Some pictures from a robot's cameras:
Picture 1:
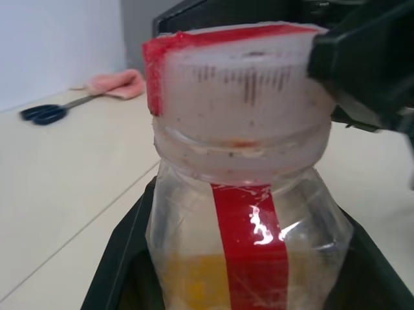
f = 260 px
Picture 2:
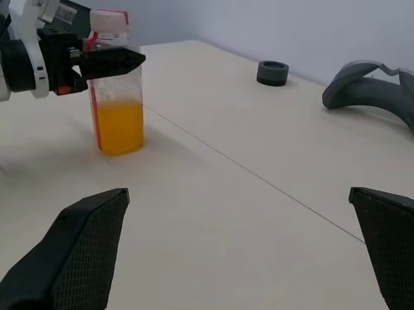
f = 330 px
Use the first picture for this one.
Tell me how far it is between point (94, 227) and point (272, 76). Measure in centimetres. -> 28.9 centimetres.
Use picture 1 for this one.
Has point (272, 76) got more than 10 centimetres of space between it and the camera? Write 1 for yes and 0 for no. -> 0
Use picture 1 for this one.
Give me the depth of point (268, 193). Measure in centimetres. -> 6.1 centimetres.
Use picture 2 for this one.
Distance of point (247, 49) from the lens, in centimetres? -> 84.6 centimetres.
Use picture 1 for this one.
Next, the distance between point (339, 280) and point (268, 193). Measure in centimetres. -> 2.8 centimetres.
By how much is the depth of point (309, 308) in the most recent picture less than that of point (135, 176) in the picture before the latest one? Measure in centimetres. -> 12.7 centimetres.
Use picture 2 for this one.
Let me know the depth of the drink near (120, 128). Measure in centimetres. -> 39.2 centimetres.
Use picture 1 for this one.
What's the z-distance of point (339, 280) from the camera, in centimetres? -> 6.3 centimetres.
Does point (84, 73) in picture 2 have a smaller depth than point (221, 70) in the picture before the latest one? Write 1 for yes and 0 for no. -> 0
